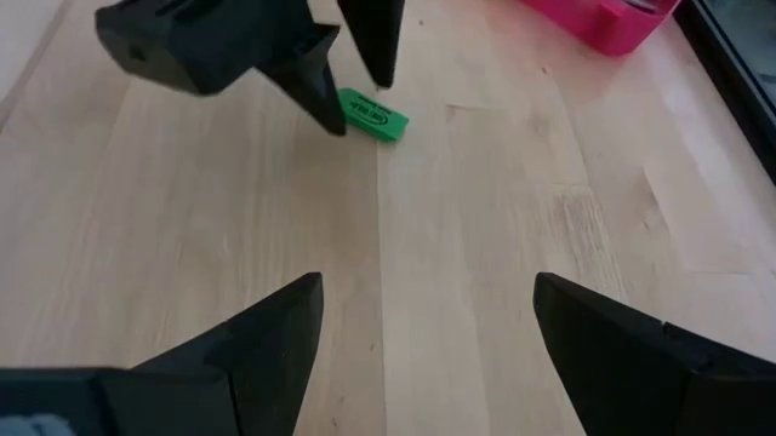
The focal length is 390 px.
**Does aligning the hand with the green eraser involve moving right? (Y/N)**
N.

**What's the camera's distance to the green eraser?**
Approx. 23.3 cm.

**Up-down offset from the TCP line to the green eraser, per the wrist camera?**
Up: 2.8 cm.

